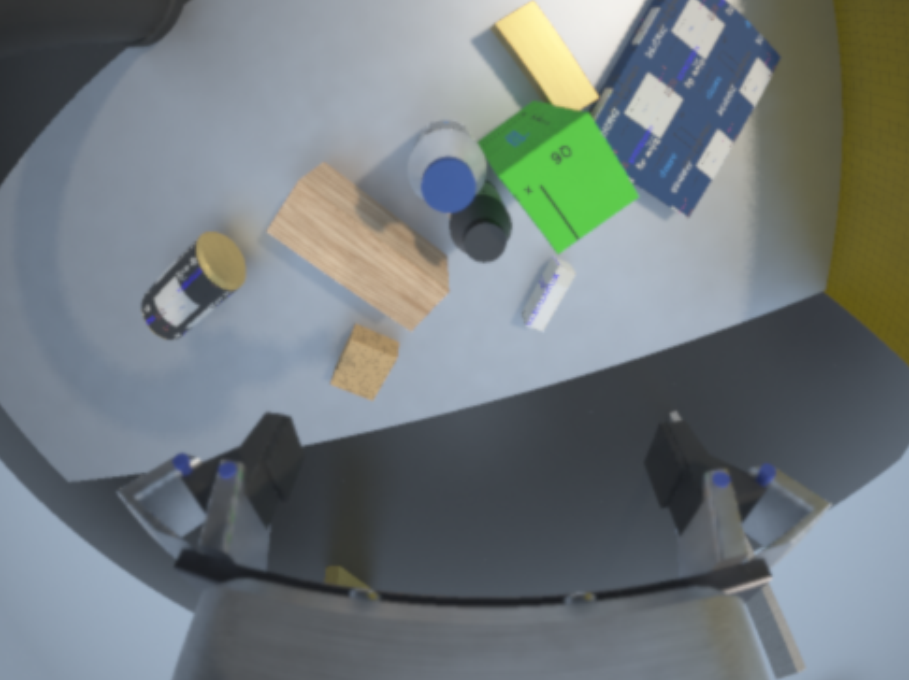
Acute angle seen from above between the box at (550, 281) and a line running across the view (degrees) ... 69
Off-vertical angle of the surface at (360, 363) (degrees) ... 90
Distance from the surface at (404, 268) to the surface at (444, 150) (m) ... 0.118
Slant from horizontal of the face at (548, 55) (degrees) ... 0
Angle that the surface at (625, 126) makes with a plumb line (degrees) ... 90
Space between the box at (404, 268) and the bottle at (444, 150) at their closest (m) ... 0.053
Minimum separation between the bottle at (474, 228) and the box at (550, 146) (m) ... 0.012
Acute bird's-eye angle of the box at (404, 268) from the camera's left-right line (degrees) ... 41
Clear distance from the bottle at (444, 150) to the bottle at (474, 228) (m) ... 0.009
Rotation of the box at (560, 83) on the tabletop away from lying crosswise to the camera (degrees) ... 52
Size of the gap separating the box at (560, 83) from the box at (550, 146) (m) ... 0.006
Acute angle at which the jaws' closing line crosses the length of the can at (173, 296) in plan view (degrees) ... 30
